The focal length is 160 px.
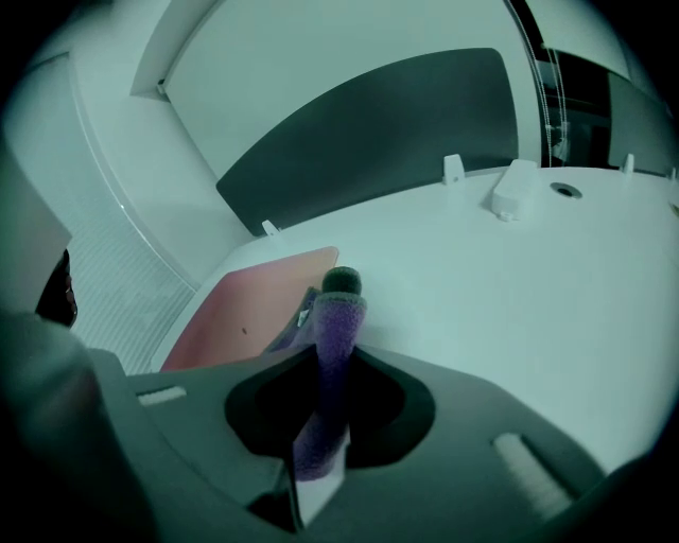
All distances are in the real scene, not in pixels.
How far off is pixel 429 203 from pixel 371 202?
13.5 centimetres

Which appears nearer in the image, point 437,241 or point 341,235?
point 437,241

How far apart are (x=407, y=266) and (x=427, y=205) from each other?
0.520ft

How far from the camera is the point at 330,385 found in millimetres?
86

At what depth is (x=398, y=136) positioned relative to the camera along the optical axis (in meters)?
0.252

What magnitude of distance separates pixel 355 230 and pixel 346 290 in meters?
0.221

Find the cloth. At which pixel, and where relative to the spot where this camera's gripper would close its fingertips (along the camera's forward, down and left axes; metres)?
(336, 309), offset (-0.013, -0.028, -0.008)

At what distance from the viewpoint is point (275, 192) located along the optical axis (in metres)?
0.413

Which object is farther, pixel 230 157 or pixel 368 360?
pixel 230 157

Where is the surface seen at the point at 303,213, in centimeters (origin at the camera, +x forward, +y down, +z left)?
(44.7, -15.4, 9.2)

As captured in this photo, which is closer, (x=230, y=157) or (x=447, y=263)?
(x=447, y=263)

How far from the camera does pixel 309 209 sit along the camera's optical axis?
1.420ft

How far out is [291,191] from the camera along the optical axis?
1.316 feet

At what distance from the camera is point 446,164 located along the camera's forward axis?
25.7 centimetres

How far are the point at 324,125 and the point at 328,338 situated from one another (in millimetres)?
378

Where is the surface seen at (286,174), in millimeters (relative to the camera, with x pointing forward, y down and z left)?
(366, -235, 124)

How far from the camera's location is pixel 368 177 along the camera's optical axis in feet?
1.086

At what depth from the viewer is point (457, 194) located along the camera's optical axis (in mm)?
249
